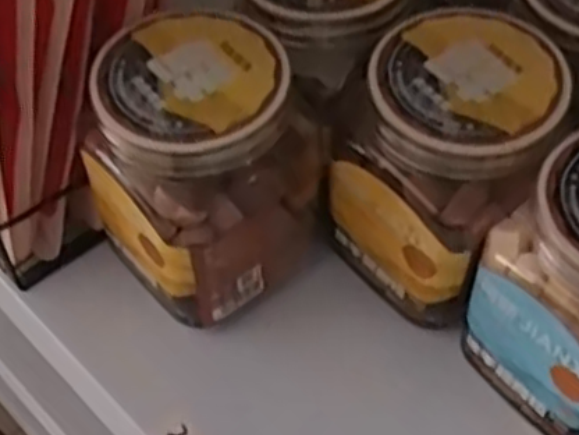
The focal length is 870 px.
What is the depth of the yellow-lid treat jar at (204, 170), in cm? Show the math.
Edge pixels: (204, 10), (204, 327)
Actual size ≈ 14.5 cm
Size in pixels = 327 − 10 = 317 px
Distance = focal length × actual size / size in pixels = 870 × 14.5 / 317 = 39.8 cm
